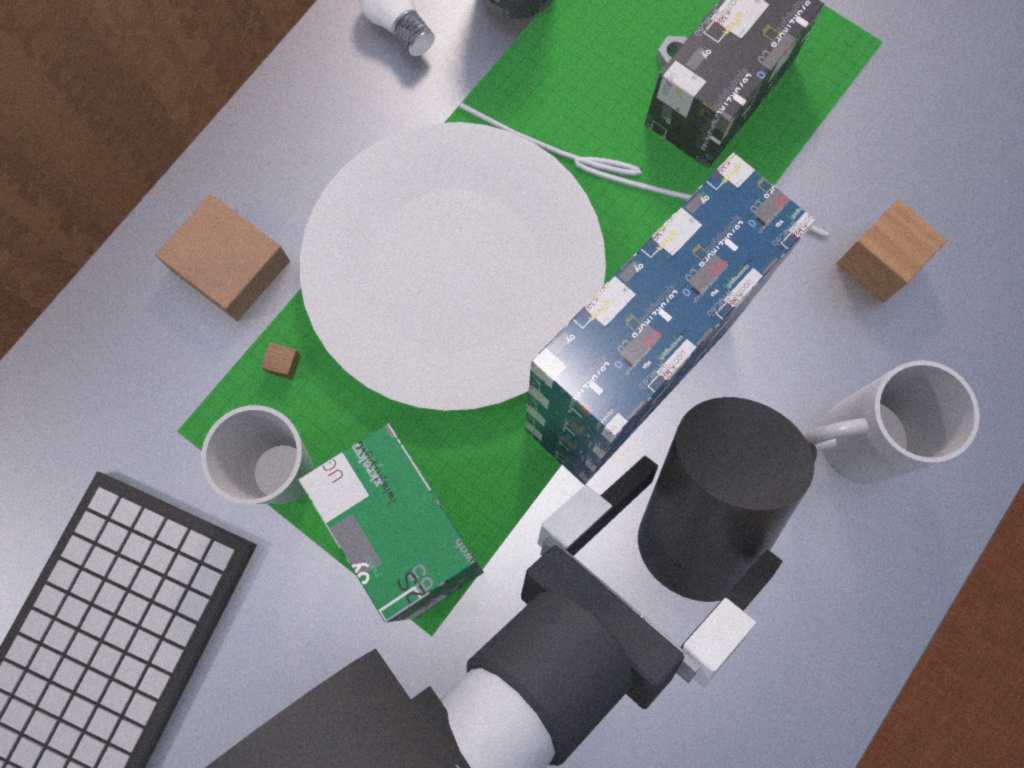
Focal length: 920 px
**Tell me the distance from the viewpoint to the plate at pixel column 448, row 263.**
72.6 centimeters

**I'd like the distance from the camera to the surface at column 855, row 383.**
70.9 centimeters

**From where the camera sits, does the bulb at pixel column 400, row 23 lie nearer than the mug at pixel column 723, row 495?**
no

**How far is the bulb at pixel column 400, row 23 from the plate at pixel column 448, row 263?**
20.1 centimeters

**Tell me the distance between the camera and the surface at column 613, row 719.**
65.2 centimeters

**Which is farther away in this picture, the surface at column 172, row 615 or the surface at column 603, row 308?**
the surface at column 172, row 615

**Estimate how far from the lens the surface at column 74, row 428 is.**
69.9 centimeters

